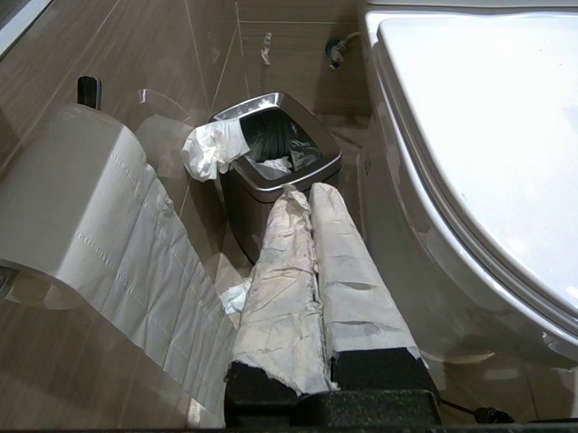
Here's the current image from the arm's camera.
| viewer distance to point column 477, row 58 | 53.5 cm |
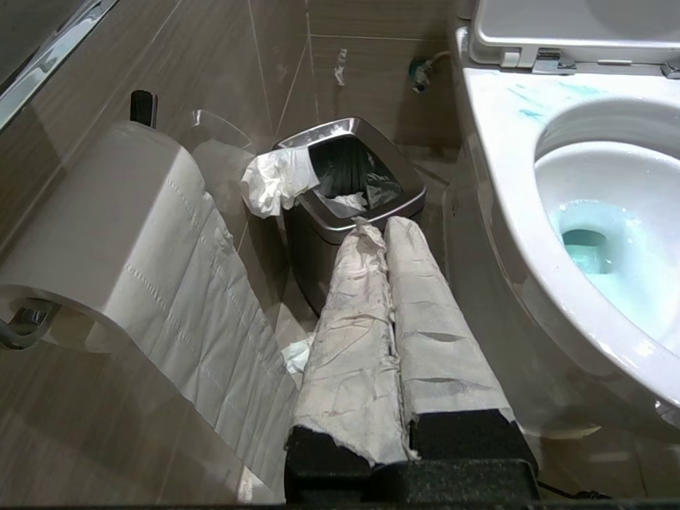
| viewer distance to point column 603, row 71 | 61.1 cm |
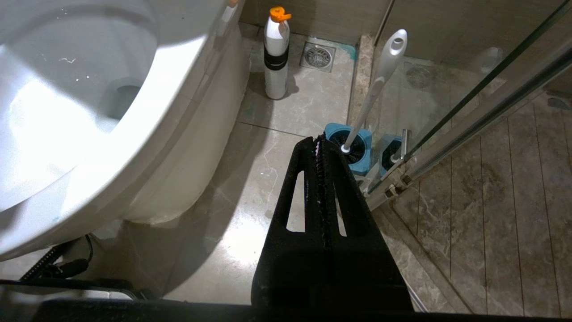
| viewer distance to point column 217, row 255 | 67.0 cm |
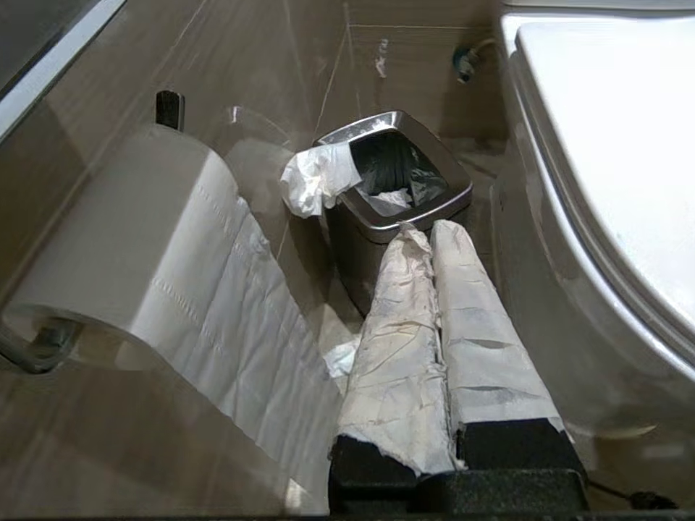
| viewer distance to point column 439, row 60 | 101.0 cm |
